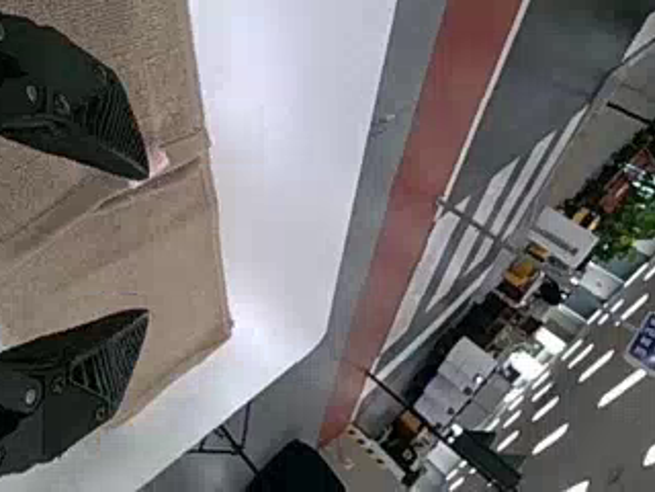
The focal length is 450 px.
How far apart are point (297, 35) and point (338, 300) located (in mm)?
2891

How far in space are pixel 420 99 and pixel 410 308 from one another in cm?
317.9

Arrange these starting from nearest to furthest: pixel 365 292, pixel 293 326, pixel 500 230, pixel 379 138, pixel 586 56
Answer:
pixel 293 326
pixel 379 138
pixel 365 292
pixel 586 56
pixel 500 230

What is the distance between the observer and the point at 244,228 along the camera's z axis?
0.419m

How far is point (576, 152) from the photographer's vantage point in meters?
6.766

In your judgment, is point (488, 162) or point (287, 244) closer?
point (287, 244)

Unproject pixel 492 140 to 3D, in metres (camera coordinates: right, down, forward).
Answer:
(1.324, -0.852, 3.631)

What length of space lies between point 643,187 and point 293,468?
10866 mm

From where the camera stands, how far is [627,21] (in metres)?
4.605

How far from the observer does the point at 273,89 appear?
34.0 centimetres

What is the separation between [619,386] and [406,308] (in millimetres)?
4387

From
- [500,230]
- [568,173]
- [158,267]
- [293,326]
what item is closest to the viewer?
[158,267]

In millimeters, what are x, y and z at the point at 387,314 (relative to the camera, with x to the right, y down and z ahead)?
(601, 688, 4495)

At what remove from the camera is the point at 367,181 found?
237.9cm

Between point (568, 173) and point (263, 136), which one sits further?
point (568, 173)

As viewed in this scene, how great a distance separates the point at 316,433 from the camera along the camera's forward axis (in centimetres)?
544.7

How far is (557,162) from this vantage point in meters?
6.240

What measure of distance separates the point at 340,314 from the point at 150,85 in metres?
3.219

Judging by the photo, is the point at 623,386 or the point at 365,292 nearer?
the point at 365,292

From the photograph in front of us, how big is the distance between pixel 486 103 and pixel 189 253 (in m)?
3.070

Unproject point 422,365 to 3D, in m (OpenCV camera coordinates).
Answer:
(1.815, 2.297, 8.603)

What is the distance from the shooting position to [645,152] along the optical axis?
11.076 m

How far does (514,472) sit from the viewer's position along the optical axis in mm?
4477
